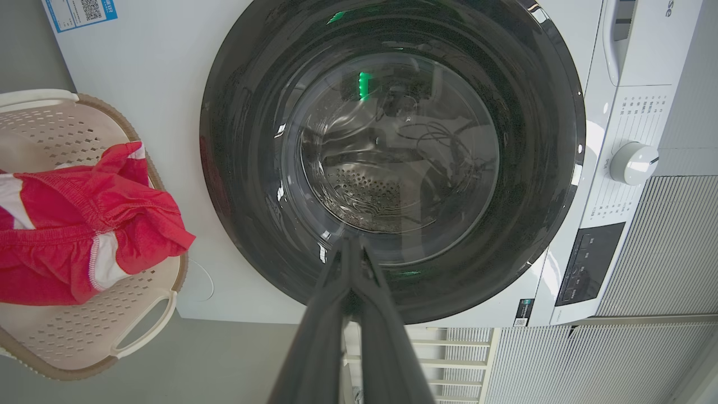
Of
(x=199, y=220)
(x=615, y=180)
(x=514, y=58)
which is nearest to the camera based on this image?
(x=514, y=58)

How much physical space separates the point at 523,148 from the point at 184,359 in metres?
0.736

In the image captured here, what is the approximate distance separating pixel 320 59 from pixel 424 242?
0.910 feet

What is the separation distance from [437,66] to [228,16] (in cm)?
24.4

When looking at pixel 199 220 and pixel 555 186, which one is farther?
pixel 199 220

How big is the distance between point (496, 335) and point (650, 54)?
155.0 cm

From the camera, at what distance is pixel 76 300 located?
288 millimetres

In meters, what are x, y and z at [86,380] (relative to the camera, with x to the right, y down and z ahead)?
(-0.398, 0.268, 0.370)

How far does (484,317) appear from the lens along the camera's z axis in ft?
1.452

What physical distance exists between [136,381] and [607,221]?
78.0 cm

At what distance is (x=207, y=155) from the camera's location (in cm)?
33.7

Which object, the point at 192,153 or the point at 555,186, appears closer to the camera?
the point at 555,186

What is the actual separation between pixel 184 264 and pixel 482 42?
1.570 ft

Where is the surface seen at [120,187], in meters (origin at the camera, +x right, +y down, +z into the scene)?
(-0.254, -0.010, 0.281)

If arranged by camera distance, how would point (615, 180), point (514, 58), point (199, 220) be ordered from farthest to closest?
1. point (199, 220)
2. point (615, 180)
3. point (514, 58)

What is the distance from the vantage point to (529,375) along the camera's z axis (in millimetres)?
1581

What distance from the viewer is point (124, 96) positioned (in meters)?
0.353

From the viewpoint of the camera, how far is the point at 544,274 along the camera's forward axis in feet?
1.305

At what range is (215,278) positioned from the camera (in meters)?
0.471

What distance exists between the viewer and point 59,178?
257 millimetres

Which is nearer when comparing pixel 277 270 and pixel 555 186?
pixel 555 186

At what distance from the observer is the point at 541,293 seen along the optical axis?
16.31 inches

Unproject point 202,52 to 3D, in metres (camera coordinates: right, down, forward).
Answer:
(-0.188, -0.173, 0.319)
